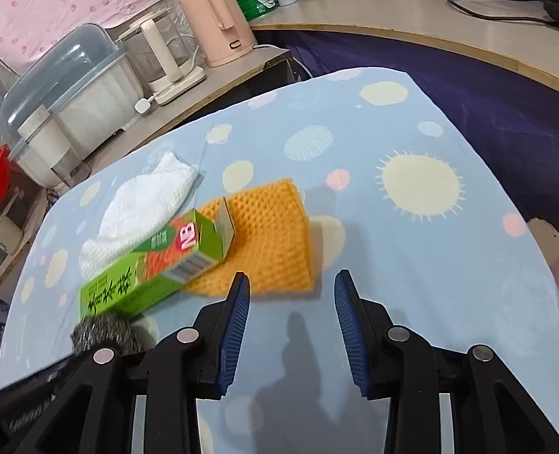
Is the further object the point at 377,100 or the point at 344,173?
the point at 377,100

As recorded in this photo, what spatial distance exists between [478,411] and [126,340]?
0.194 metres

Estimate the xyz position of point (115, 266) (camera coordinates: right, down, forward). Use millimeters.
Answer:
(-132, 33, 204)

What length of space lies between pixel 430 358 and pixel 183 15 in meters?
0.861

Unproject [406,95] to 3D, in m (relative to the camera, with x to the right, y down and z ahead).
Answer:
(0.133, -0.137, 0.260)

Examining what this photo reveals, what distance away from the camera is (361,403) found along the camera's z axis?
0.126 m

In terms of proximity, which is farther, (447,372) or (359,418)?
(359,418)

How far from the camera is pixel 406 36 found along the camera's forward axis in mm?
301

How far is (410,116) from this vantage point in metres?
0.238

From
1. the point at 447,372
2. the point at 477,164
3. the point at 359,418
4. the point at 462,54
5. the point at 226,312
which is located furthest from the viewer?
the point at 462,54

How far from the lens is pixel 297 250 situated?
0.158 m

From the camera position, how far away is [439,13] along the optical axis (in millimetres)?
313

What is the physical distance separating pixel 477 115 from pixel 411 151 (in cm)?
28.5

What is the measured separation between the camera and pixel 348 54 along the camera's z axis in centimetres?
52.0

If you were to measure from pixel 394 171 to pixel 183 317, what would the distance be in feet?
0.634

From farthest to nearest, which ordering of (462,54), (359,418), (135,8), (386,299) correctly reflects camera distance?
(135,8) → (462,54) → (386,299) → (359,418)

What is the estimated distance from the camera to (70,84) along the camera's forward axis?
47.8 cm

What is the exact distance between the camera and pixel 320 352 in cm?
15.1

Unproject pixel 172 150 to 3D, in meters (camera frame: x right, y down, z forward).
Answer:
(-0.138, -0.097, 0.343)

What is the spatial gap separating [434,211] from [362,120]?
0.121 m

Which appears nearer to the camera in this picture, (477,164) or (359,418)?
(359,418)

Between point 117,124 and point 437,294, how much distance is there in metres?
0.720

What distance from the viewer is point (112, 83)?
1.690ft
